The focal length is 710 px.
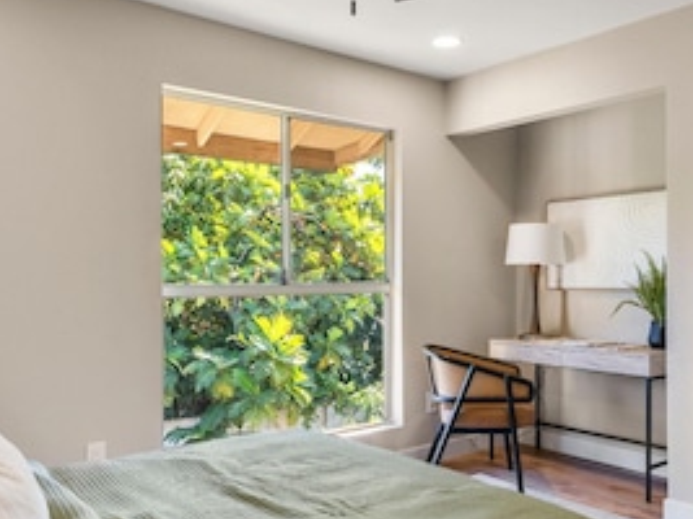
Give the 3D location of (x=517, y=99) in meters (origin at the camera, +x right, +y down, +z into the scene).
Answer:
(1.00, -0.93, 4.09)

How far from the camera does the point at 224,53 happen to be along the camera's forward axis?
356cm

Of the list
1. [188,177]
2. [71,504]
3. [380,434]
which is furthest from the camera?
[380,434]

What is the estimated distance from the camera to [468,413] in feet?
12.4

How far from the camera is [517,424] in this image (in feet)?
12.4

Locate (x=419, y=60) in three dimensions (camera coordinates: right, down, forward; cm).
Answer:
(44, -117, 416)

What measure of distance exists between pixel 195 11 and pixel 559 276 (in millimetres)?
2791

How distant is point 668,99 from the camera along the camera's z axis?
3333 mm

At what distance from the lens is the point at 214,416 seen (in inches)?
144

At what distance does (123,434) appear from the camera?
3197mm

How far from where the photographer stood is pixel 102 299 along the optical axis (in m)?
3.15

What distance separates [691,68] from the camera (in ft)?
10.7

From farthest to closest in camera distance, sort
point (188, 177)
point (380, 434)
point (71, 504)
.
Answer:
point (380, 434), point (188, 177), point (71, 504)

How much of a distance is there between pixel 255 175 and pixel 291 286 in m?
0.64

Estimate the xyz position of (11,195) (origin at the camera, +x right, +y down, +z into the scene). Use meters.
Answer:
(-1.36, -0.26, 2.93)

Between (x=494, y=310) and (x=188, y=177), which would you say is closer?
(x=188, y=177)

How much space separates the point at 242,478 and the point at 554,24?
269 centimetres

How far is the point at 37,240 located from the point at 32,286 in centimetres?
20

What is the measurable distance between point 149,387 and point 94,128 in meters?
1.19

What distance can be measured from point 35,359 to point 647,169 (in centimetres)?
348

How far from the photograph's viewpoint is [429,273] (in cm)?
444

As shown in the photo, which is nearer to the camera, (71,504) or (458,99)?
(71,504)

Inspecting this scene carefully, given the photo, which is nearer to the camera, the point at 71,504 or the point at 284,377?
the point at 71,504
